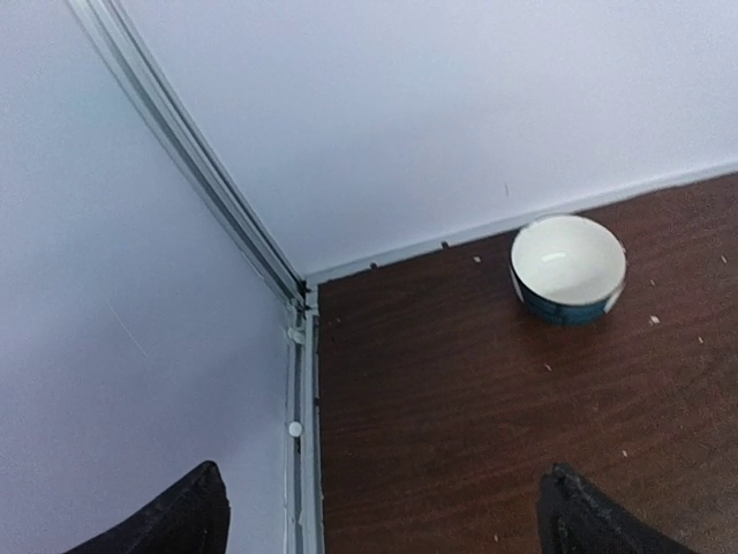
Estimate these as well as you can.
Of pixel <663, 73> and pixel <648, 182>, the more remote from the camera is pixel <648, 182>.
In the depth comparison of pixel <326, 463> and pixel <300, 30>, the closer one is pixel <300, 30>.
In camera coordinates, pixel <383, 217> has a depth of 0.468 metres.
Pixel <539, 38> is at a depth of 0.308 metres.
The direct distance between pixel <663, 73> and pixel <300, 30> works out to 0.405 metres.
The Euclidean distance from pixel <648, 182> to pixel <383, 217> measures 0.369 metres.
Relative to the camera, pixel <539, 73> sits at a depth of 0.336 metres.
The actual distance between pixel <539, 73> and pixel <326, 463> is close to 0.447 metres.
